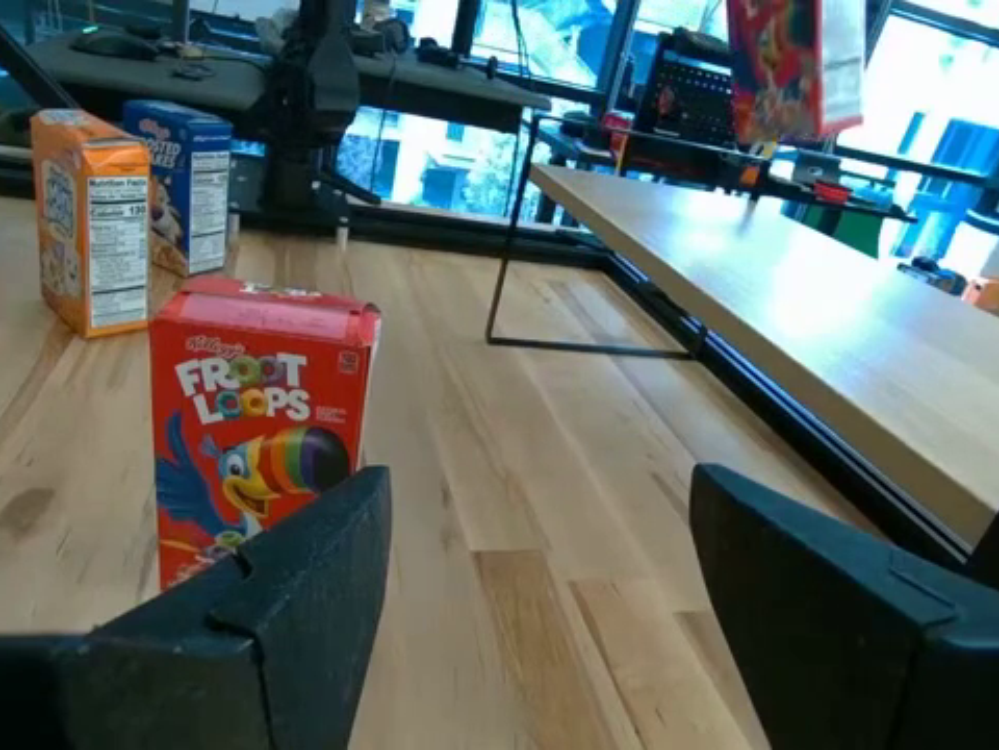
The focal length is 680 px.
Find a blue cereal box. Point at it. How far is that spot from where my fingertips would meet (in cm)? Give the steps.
Where the fingertips would meet: pixel (551, 489), depth ≈ 10.9 cm
Blue cereal box: pixel (188, 136), depth ≈ 50.0 cm
Ahead = object depth − fingertip depth = 50.0 − 10.9 = 39.1 cm
Right of the fingertips ≈ -23.3 cm
Down from the fingertips ≈ -19.6 cm
Straight-line distance = √(ahead² + right² + down²) = √(39.1² + (-23.3)² + (-19.6)²) = 49.6 cm
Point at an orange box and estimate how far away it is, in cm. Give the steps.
Pixel: (90, 163)
Edges: (90, 115), (90, 336)
Span in the image = 336 − 115 = 221 px
True span ≈ 13.5 cm
Depth = focal length × true span ÷ span in the image = 680 × 13.5 ÷ 221 = 41.5 cm
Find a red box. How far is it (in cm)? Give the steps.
Pixel: (261, 353)
Edges: (155, 433), (361, 433)
Span in the image = 361 − 155 = 206 px
True span ≈ 7.2 cm
Depth = focal length × true span ÷ span in the image = 680 × 7.2 ÷ 206 = 23.8 cm
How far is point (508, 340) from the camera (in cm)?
57.0
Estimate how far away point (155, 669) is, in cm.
4.5
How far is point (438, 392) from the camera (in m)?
0.467
